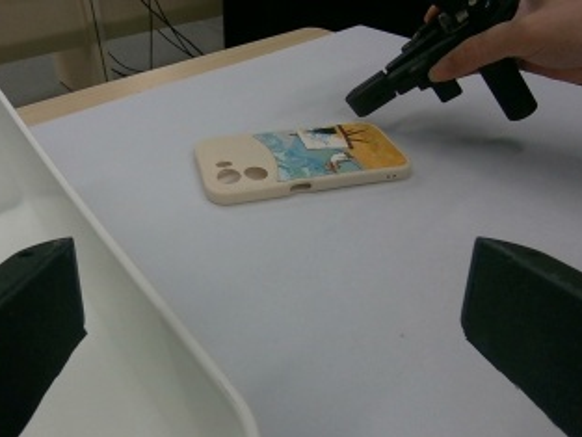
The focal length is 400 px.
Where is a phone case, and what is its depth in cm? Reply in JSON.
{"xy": [270, 164], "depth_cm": 31.6}
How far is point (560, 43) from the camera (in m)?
0.278
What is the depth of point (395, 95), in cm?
36.0
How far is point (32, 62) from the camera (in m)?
2.251
